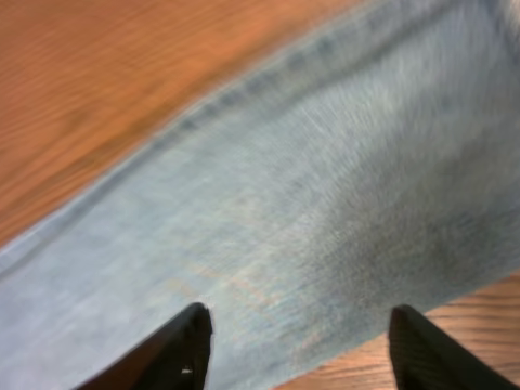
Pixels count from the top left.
The distance from the fingertips to the denim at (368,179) is 0.099 m.
